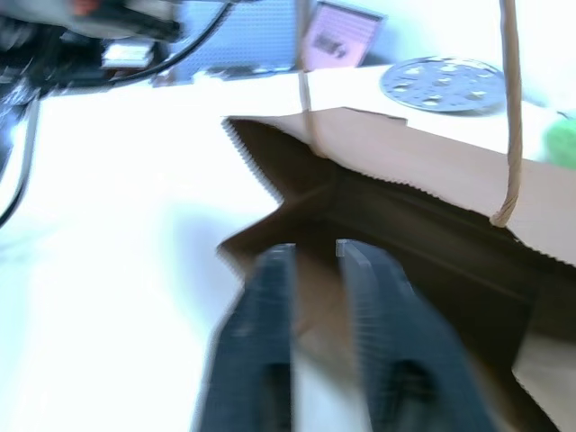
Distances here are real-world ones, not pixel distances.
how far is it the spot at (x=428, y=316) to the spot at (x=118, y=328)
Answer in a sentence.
distance from the spot at (x=428, y=316) to the spot at (x=118, y=328) is roughly 220 mm
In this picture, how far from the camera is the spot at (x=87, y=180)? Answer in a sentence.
Relative to the camera, the spot at (x=87, y=180) sits at a depth of 363 mm.
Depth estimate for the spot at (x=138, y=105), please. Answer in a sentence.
Looking through the camera, the spot at (x=138, y=105) is about 525 mm away.
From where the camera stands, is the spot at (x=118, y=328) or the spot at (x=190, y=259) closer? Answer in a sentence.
Comparing how far the spot at (x=118, y=328) and the spot at (x=190, y=259) are from the camera, the nearer is the spot at (x=118, y=328).
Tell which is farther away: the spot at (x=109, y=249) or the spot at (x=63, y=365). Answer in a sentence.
Of the pair the spot at (x=109, y=249) and the spot at (x=63, y=365), the one farther out is the spot at (x=109, y=249).
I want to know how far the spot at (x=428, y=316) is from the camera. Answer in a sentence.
From the viewpoint of this photo, the spot at (x=428, y=316) is 67 mm away.
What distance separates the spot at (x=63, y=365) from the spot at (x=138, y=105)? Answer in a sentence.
Going straight from the spot at (x=63, y=365) to the spot at (x=138, y=105) covers 413 mm.
